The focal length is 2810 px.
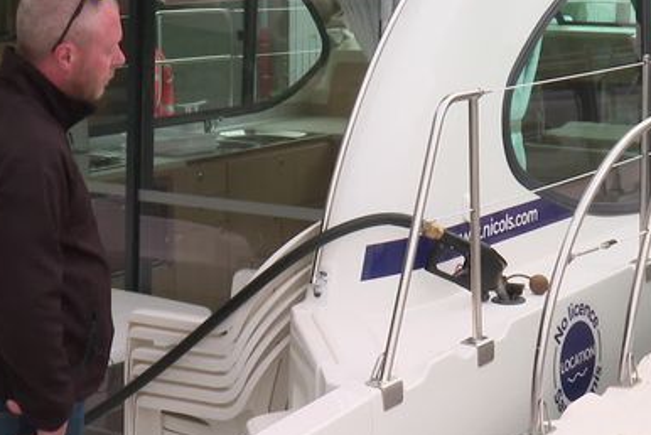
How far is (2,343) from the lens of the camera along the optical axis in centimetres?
599

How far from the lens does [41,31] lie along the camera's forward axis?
20.4ft

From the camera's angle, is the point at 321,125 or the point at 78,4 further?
the point at 321,125

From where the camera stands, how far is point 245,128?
9.22 m

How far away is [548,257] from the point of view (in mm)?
8659

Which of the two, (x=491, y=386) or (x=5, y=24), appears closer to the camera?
(x=491, y=386)

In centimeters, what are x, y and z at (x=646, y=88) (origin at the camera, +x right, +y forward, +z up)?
(107, 936, 43)

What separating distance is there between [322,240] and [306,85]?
5.74 feet

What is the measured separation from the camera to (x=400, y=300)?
6.30 m

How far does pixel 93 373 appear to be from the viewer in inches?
255

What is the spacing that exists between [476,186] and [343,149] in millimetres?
820

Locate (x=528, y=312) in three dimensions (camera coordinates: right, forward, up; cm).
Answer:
(55, 765, -26)

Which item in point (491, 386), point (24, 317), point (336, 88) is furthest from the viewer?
point (336, 88)

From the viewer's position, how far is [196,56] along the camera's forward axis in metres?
9.28

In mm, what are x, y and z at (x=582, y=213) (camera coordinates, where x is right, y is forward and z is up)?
(601, 6558, 10)

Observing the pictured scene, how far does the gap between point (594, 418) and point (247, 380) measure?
50.7 inches

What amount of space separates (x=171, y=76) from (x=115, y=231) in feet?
2.10

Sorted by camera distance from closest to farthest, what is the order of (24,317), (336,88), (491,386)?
(24,317), (491,386), (336,88)

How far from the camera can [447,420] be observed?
22.9 ft

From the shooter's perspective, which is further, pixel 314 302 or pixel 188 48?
pixel 188 48

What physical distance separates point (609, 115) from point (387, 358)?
3.12 m

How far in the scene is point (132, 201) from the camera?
30.7 ft

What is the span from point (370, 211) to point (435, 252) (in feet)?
0.95
